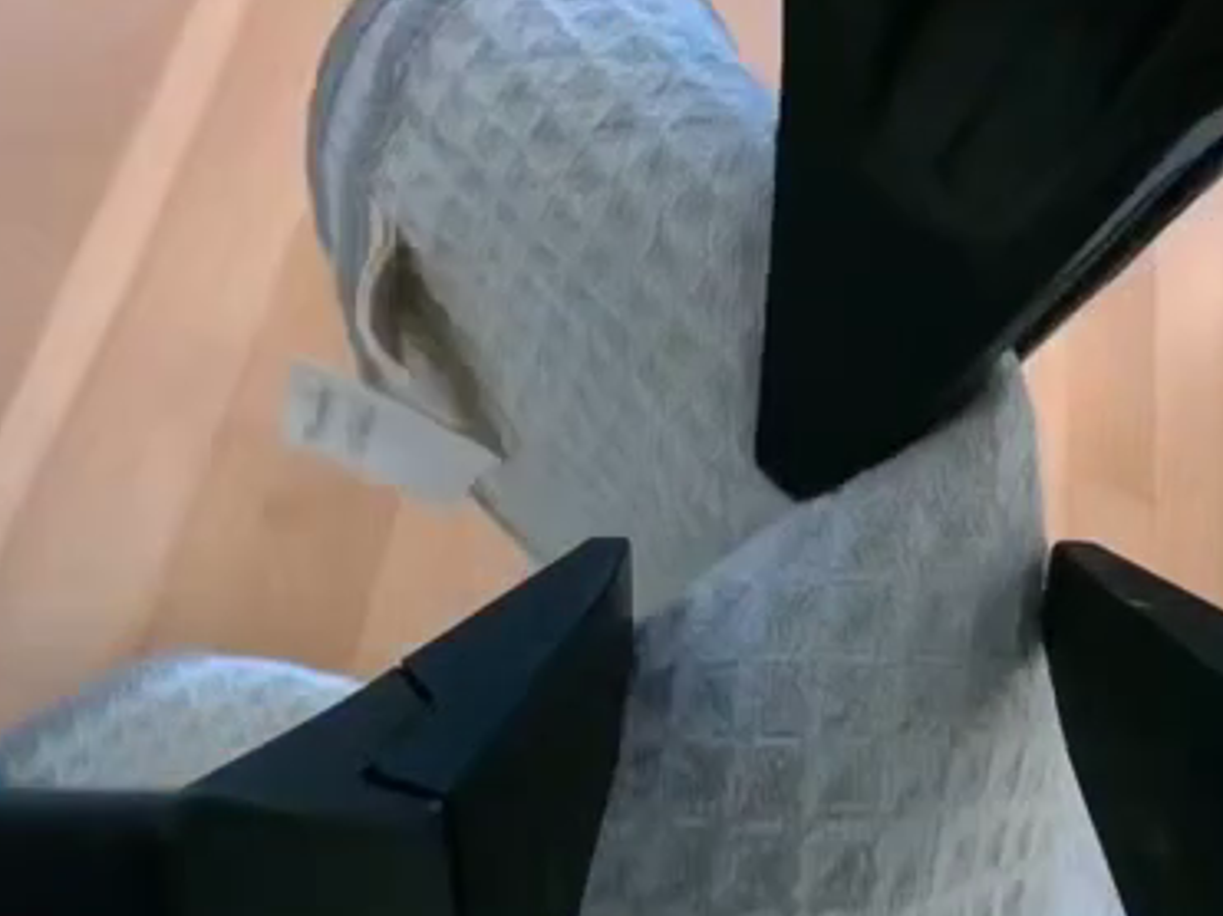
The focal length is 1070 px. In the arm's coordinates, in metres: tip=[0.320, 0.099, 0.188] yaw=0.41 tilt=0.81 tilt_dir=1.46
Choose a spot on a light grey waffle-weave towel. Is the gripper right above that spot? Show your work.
Light grey waffle-weave towel: pixel (852, 841)
Where the gripper would land: (846, 588)
Error right in the image ≈ -0.004 m
Error up in the image ≈ -0.023 m
Image right, in the arm's axes = (cos(yaw), sin(yaw)) = (cos(0.41), sin(0.41)) = (0.917, 0.399)
Image up, in the arm's axes = (-sin(yaw), cos(yaw)) = (-0.399, 0.917)
Move = error right × image right + error up × image up = -0.004 × (0.917, 0.399) + (-0.023) × (-0.399, 0.917) = (0.006, -0.023) m
New position = tip + move = (0.320, 0.099) + (0.006, -0.023) = (0.326, 0.076) m
Length of the move = √(0.006² + (-0.023)²) = 0.024 m
Lined up (within 0.02 m)? 0.024 ≥ 0.02, so no
